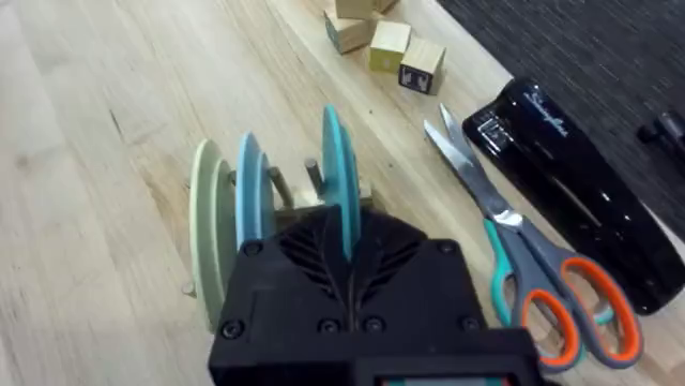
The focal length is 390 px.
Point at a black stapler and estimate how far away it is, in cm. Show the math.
Pixel: (521, 130)
Opposite edges: (553, 224), (613, 168)
Size in the image = √((613 − 553)² + (224 − 168)²) = 82 px
Real size ≈ 5.8 cm
Depth = focal length × real size / size in the image = 390 × 5.8 / 82 = 27.6 cm
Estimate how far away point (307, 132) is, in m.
0.336
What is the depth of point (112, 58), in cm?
38.0
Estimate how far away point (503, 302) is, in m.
0.264
